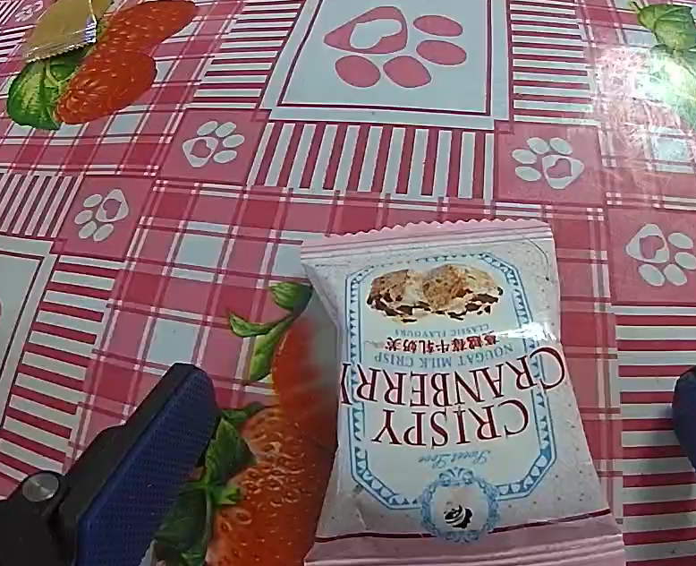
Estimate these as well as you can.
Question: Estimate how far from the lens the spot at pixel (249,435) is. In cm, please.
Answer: 11.6

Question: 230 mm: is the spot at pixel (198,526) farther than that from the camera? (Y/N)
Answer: N.

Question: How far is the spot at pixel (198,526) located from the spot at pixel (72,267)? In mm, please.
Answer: 79

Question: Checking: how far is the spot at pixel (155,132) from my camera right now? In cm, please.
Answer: 16.3

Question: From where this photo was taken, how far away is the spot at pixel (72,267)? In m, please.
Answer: 0.143

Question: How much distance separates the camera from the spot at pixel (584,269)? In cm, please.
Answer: 12.2

